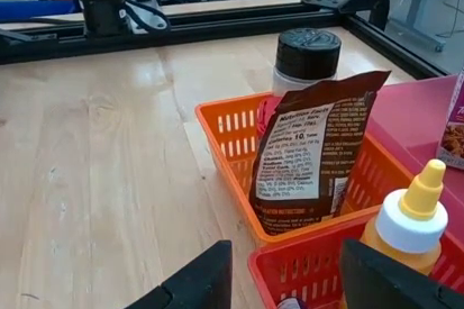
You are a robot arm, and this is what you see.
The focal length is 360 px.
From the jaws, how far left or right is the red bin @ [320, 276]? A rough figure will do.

Right: 0.03m.

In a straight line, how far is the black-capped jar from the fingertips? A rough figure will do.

0.17m.

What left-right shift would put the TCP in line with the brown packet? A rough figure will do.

Right: 0.03m.

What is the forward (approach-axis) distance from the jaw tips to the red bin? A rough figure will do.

0.09m.

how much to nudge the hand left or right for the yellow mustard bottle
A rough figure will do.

Right: 0.06m.

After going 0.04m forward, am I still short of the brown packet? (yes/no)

Yes.

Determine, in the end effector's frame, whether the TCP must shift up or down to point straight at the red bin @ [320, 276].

Down.

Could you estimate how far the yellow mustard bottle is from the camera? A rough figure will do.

0.15m.

